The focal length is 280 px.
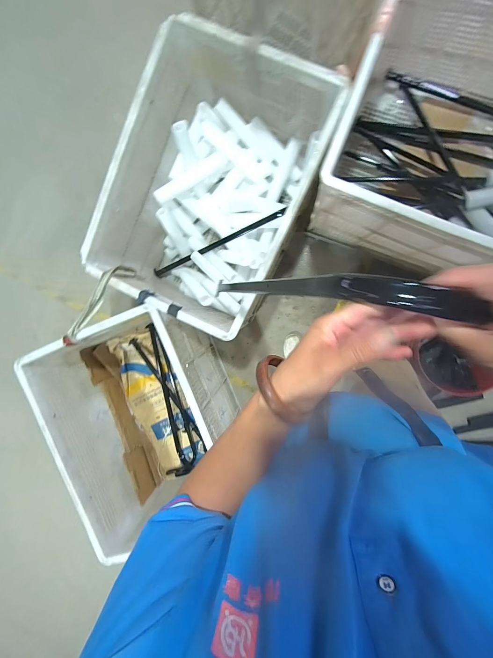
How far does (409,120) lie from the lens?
3.734ft

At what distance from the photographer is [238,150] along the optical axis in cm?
118.3

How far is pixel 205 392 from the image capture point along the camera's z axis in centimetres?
109.3

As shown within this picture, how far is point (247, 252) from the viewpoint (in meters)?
1.253

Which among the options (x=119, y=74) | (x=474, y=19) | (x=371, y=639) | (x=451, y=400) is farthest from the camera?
(x=119, y=74)

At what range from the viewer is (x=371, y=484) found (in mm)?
254

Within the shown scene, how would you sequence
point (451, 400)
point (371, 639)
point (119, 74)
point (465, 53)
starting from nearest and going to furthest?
point (371, 639) < point (465, 53) < point (451, 400) < point (119, 74)

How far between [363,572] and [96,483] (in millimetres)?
1237

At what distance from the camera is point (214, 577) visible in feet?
0.664

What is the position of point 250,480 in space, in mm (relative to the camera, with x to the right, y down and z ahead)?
(4, 169, 311)

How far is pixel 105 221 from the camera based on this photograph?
94.3 centimetres

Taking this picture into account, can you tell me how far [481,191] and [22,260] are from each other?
222.6cm

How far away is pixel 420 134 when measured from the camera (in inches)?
44.55

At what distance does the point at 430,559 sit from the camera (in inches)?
7.59

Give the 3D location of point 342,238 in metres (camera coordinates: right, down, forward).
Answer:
(0.401, -0.377, 1.172)

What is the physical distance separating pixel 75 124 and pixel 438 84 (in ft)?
5.627

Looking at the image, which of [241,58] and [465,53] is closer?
[241,58]

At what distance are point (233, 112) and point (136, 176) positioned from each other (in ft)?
1.576

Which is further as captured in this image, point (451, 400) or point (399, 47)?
point (451, 400)

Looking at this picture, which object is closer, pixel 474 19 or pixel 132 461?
pixel 474 19

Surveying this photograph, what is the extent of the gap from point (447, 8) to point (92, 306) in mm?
1432

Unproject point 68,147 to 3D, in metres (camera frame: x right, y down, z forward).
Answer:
(-0.981, -0.999, 1.539)

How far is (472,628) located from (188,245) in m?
1.376
